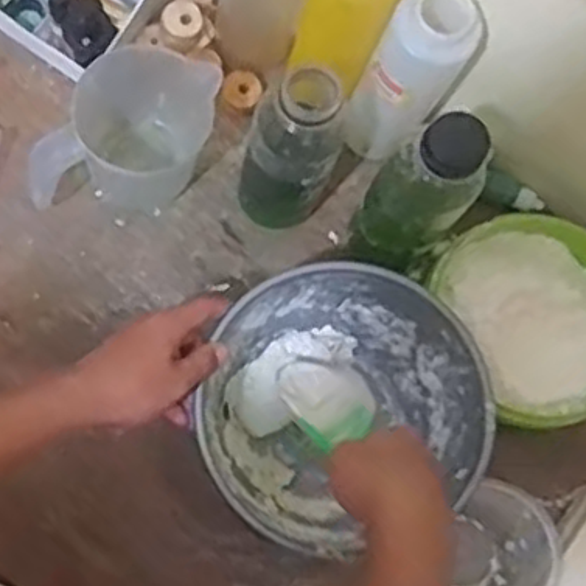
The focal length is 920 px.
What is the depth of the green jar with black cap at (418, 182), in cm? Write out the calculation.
Opposite edges: (477, 117), (350, 257)
Real size ≈ 13.6 cm
Size in pixels = sqrt((477 - 350)^2 + (257 - 117)^2) = 189 px
Depth = focal length * real size / size in pixels = 920 * 13.6 / 189 = 66.2 cm
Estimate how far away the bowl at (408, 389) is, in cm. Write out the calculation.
Opposite edges: (190, 410), (495, 410)
Real size ≈ 22.2 cm
Size in pixels = 495 - 190 = 305 px
Depth = focal length * real size / size in pixels = 920 * 22.2 / 305 = 67.0 cm
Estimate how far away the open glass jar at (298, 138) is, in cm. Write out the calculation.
Opposite edges: (316, 66), (268, 229)
Real size ≈ 12.3 cm
Size in pixels = sqrt((316 - 268)^2 + (229 - 66)^2) = 170 px
Depth = focal length * real size / size in pixels = 920 * 12.3 / 170 = 66.6 cm
